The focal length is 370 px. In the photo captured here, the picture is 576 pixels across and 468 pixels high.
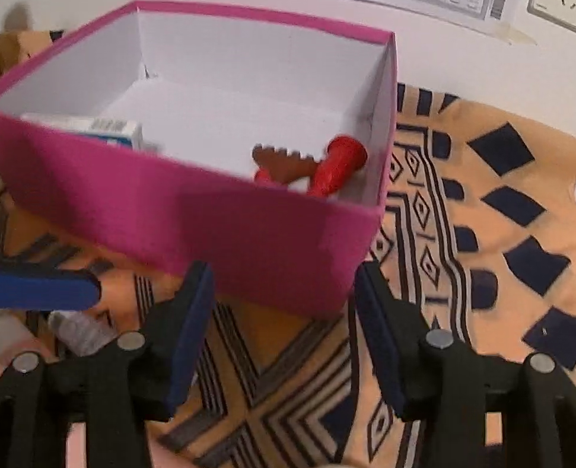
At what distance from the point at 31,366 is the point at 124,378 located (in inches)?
0.96

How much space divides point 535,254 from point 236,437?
0.898ft

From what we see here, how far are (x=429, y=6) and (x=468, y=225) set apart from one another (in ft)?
0.720

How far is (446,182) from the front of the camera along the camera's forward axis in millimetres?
333

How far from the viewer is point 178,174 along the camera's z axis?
160 millimetres

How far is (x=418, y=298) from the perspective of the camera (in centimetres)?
23.2

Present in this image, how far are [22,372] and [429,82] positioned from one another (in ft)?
1.340

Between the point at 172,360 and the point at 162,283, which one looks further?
the point at 162,283

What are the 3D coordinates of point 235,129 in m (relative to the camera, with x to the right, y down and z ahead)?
(-0.052, -0.101, 0.344)

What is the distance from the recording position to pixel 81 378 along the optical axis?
0.235ft

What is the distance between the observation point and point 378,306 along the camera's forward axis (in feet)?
0.315

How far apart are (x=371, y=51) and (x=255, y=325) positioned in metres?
0.265

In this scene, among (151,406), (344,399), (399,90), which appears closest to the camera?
(151,406)

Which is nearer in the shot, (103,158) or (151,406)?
(151,406)

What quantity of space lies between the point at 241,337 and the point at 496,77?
1.167 ft

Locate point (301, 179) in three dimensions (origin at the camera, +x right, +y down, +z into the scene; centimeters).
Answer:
(1.1, -4.5, 29.8)

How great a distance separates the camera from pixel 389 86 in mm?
252

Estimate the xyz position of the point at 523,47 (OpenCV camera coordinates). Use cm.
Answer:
(25.1, -18.4, 28.7)

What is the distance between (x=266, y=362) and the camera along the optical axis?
0.207 meters

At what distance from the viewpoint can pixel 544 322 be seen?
222 millimetres

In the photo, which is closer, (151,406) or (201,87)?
(151,406)

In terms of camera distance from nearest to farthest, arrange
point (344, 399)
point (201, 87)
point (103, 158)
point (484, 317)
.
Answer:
point (103, 158)
point (344, 399)
point (484, 317)
point (201, 87)

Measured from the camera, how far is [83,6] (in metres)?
0.383
